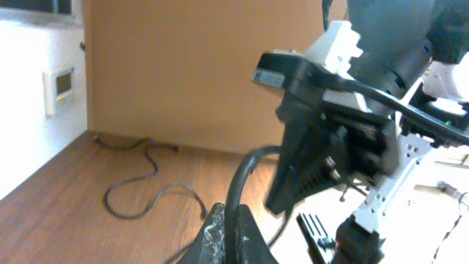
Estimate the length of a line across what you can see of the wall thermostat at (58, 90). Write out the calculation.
Actual size ≈ 12.3 cm
Edge pixels: (58, 69), (58, 110)
Apparent size = 110 - 69 = 41 px
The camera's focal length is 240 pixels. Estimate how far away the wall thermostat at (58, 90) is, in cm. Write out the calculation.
Depth = focal length · actual size / apparent size = 240 · 12.3 / 41 = 72.0 cm
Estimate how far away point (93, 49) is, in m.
0.783
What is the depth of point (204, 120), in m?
0.913
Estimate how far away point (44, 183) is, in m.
0.620
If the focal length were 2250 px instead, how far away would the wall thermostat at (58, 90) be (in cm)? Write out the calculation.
Depth = focal length · actual size / apparent size = 2250 · 12.3 / 41 = 675.0 cm
